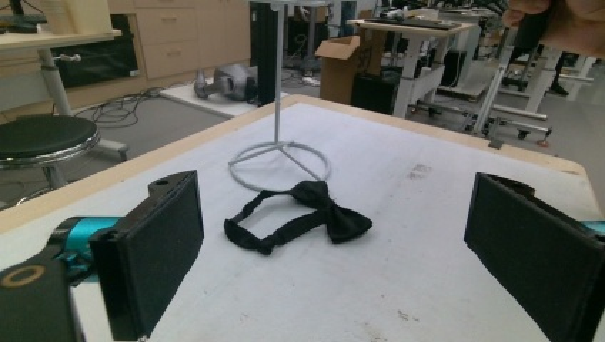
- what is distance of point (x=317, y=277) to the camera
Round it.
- approximately 0.3 m
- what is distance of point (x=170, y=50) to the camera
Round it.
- approximately 2.6 m
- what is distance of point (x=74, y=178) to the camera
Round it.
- approximately 1.5 m
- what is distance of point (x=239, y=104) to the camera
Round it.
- approximately 2.4 m
